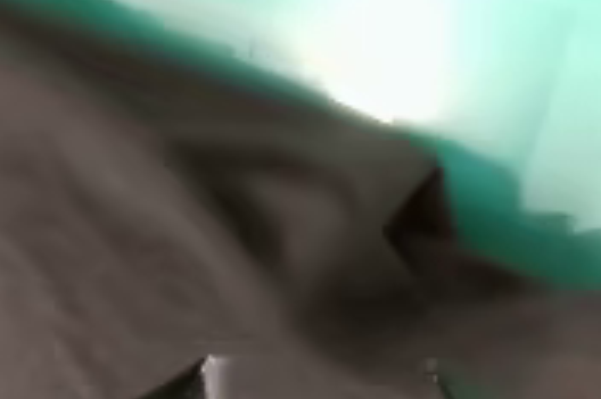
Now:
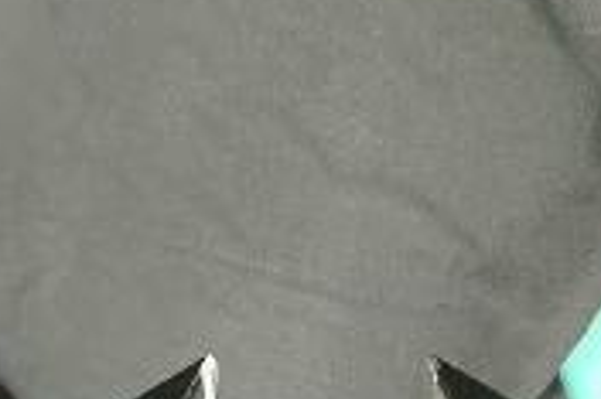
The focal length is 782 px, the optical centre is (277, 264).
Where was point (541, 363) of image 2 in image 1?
out of view
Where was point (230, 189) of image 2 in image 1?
out of view
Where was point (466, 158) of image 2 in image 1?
out of view
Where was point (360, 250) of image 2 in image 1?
out of view
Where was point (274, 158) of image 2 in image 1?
out of view
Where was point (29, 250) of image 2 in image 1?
out of view
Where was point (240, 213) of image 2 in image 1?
out of view
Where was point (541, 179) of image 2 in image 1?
out of view
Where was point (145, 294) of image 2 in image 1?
out of view
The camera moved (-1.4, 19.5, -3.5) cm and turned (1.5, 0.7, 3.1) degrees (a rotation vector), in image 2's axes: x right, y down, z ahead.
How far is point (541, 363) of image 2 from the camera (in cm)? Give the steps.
Match in image 1: out of view, so can't triangulate
Depth by eye ~ 31.6 cm
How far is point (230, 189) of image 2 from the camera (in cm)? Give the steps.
Match in image 1: out of view, so can't triangulate
Depth by eye ~ 35.6 cm
